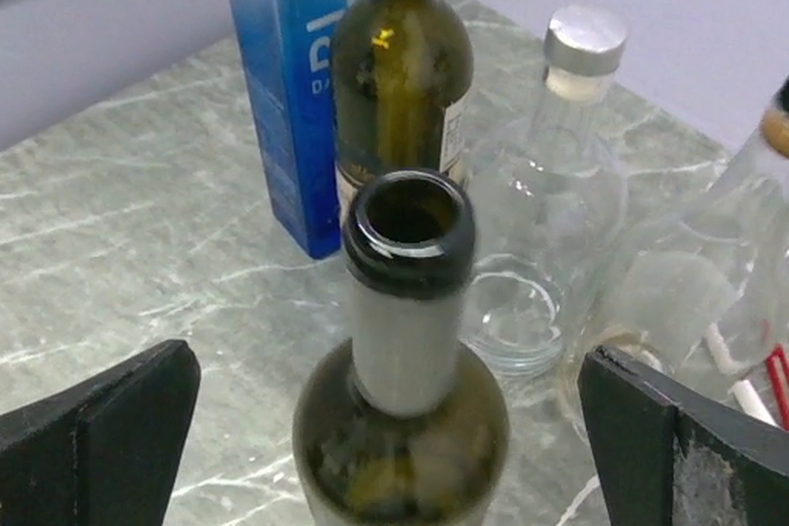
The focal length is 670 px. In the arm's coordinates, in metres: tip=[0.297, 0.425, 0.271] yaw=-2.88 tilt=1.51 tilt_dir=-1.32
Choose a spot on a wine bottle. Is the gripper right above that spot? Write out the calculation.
Wine bottle: at (399, 419)
Where the gripper would land: (386, 459)
Gap right in the picture ≈ 0.004 m
Gap up in the picture ≈ 0.007 m
Picture right, in the arm's axes = (cos(yaw), sin(yaw)) = (cos(-2.88), sin(-2.88)) = (-0.966, -0.259)
Picture up, in the arm's axes = (-sin(yaw), cos(yaw)) = (0.259, -0.966)
Move = gap right × picture right + gap up × picture up = 0.004 × (-0.966, -0.259) + 0.007 × (0.259, -0.966) = (-0.002, -0.008) m
New position = tip + move = (0.297, 0.425) + (-0.002, -0.008) = (0.295, 0.417) m
Distance to move = √((-0.002)² + (-0.008)²) = 0.008 m
Lined up (within 0.02 m)? 0.008 < 0.02, so yes
